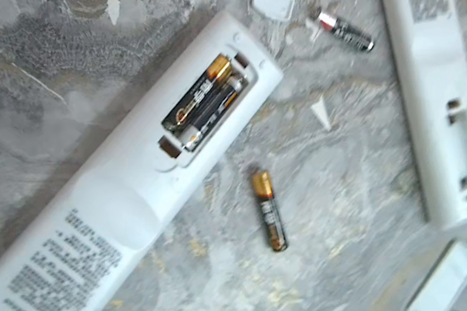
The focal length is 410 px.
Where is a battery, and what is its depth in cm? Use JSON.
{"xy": [261, 179], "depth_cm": 22.9}
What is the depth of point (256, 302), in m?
0.231
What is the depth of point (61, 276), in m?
0.183
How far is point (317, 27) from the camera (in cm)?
25.6
